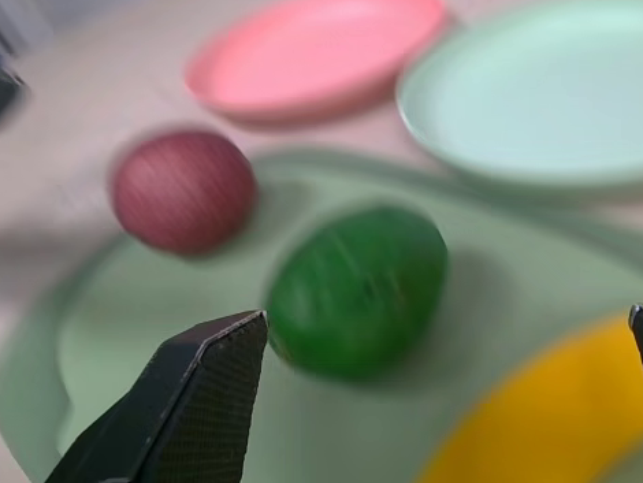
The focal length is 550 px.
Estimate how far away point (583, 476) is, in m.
0.145
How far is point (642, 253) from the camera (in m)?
0.206
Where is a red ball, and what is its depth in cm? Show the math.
Position in the image: (182, 185)
Opposite edges: (111, 192), (256, 192)
Size in pixels = 256 - 111 = 145 px
Physical size ~ 6.1 cm
Distance = focal length * physical size / size in pixels = 550 * 6.1 / 145 = 23.1 cm
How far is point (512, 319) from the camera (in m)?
0.197
